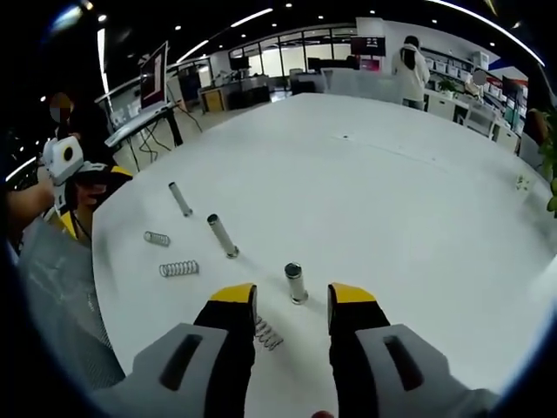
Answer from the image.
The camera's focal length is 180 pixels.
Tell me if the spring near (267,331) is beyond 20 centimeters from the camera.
no
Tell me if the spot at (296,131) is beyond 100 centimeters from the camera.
no
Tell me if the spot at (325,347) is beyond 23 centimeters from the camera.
no
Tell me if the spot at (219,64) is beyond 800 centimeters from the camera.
no
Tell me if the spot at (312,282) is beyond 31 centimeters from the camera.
no
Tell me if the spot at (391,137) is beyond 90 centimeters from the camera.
no
